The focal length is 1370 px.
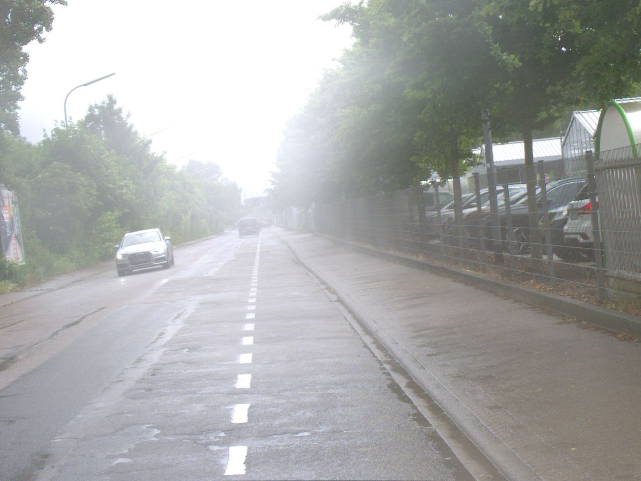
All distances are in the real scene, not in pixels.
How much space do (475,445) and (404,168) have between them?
2824 cm

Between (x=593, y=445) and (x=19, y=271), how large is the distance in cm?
3919

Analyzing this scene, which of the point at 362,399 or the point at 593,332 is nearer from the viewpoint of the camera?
the point at 362,399

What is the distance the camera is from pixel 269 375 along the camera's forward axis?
1334cm

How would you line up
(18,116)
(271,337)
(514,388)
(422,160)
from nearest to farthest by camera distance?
(514,388), (271,337), (422,160), (18,116)

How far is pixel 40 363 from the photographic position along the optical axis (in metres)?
15.7

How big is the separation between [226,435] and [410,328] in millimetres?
7455

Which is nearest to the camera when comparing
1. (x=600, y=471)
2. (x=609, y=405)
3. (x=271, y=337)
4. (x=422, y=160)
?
(x=600, y=471)

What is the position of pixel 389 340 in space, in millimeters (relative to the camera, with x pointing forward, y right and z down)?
(15980, 800, 1153)

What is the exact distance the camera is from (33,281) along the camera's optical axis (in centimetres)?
4592

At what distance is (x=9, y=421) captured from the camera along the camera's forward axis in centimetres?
1098

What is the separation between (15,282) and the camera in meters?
45.6

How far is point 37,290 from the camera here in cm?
4697

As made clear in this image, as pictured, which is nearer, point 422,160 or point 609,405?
point 609,405

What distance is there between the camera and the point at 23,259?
151ft

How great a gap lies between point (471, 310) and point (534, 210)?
1.60 m

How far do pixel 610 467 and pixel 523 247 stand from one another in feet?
39.7

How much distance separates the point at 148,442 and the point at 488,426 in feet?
7.55

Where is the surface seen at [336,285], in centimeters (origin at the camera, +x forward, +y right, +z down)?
(2901, 34, 96)

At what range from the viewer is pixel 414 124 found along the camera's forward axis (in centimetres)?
2704

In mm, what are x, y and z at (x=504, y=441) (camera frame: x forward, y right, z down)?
(8642, 1156, 1257)

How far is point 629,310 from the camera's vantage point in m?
13.8
